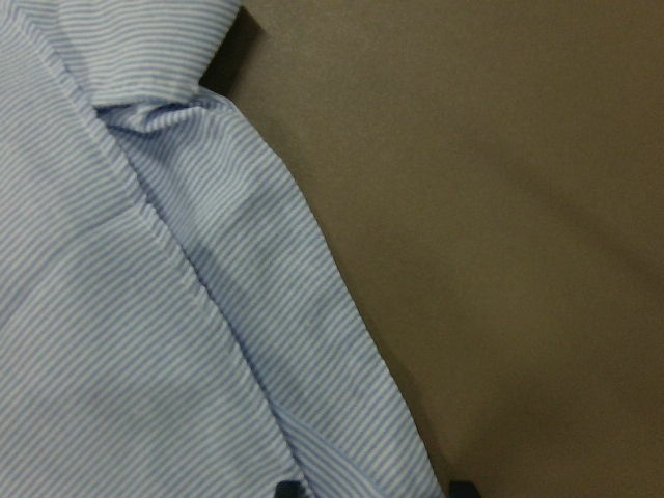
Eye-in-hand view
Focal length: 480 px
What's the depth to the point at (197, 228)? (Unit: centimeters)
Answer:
16.7 centimeters
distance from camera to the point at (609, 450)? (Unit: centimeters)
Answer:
14.4 centimeters
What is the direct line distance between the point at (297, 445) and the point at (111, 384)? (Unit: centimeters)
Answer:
6.4 centimeters
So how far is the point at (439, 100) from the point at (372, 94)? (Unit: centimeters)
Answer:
2.3 centimeters
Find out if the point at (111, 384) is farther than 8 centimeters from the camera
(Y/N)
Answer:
Y
